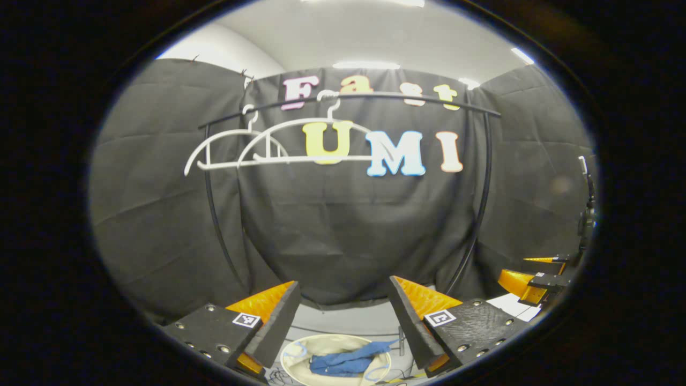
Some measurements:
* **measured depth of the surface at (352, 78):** 724mm
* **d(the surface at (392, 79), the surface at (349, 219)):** 882mm
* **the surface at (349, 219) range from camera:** 865mm
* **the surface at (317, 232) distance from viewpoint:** 927mm
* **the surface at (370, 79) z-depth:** 704mm
